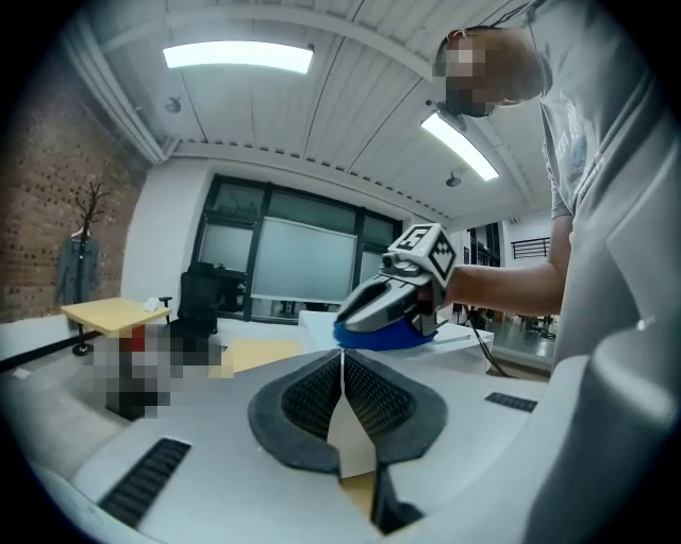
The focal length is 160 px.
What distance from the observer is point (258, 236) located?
90.72 inches

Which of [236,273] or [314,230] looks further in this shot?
[314,230]

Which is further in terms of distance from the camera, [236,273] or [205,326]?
[236,273]

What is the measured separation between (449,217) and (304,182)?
3.304 metres

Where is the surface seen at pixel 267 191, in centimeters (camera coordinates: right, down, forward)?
(-125.0, -133.6, 239.3)

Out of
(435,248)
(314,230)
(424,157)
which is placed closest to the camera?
(435,248)

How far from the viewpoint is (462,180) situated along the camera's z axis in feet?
6.652

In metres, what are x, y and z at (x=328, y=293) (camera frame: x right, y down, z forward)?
(-0.240, 0.394, 2.747)

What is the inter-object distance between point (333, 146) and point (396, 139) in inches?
33.27

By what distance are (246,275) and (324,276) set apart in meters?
1.249

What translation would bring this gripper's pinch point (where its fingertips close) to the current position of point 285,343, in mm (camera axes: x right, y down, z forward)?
(-321, 352, 711)

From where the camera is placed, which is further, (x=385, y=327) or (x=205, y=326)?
(x=205, y=326)

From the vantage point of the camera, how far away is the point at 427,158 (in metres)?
1.823

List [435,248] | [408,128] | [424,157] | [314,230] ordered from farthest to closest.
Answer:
[314,230] > [424,157] > [408,128] > [435,248]

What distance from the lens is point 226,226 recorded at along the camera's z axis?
7.142 ft

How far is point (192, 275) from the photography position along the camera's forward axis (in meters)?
1.540

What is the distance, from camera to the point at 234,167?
6.388 ft

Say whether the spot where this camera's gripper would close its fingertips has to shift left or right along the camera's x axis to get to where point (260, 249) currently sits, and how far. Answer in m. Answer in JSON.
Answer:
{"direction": "left", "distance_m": 1.312}

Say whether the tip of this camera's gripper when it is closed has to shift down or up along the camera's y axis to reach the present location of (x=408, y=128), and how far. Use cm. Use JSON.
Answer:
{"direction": "up", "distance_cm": 172.0}

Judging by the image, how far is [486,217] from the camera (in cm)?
254.0

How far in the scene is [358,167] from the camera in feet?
7.494

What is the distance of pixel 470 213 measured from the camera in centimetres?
286.4

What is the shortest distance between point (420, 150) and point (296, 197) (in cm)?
211.5

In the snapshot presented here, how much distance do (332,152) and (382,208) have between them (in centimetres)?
142.5

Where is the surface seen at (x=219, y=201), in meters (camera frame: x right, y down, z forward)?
(-2.051, -1.174, 2.183)

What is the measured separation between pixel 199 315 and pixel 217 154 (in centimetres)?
229.7

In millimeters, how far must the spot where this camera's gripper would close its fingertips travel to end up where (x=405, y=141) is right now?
2408
